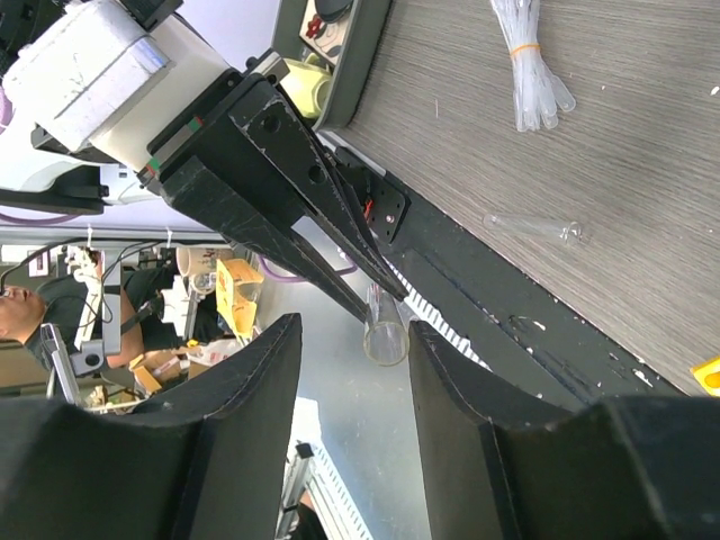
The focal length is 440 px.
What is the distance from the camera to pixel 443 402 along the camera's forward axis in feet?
0.266

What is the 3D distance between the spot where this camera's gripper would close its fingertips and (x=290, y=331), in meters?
0.030

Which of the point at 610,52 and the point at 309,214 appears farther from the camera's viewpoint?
the point at 610,52

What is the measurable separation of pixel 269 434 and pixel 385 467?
0.575 m

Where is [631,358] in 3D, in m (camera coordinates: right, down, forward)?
(0.215, 0.071, 0.348)

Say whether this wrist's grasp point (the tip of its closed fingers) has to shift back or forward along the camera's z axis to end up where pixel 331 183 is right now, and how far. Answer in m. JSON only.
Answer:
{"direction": "forward", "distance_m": 0.054}

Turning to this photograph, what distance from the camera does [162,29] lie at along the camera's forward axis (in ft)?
0.518

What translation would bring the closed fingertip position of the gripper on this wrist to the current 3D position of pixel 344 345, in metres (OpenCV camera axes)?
(-0.024, 0.103, 0.550)

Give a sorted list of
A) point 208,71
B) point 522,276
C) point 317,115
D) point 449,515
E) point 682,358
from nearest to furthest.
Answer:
point 449,515 < point 208,71 < point 682,358 < point 522,276 < point 317,115

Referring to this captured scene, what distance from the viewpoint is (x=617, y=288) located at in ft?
1.167

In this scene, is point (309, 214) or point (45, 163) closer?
point (309, 214)

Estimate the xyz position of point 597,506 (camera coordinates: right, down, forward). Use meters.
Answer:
(0.019, 0.020, 0.036)

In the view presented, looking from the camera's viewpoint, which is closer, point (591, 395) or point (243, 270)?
point (591, 395)

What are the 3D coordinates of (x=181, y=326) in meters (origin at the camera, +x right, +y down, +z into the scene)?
(-0.618, 0.196, 1.507)

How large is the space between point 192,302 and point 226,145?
1.372 m

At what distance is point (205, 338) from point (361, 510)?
1084mm

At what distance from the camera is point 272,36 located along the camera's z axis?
2.501ft

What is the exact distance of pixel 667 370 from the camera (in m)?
0.326

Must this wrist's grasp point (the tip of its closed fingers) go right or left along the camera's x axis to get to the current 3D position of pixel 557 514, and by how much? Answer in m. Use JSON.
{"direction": "right", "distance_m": 0.022}

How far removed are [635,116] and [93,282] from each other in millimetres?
856

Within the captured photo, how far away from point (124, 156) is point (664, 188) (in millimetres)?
356

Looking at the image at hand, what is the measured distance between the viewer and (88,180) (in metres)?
0.466

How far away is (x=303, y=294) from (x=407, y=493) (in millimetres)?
385

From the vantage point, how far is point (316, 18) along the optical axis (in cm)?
72.4

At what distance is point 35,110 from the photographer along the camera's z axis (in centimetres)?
12.6

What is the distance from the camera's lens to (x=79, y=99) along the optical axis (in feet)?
0.416

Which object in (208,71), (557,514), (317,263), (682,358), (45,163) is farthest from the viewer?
(45,163)
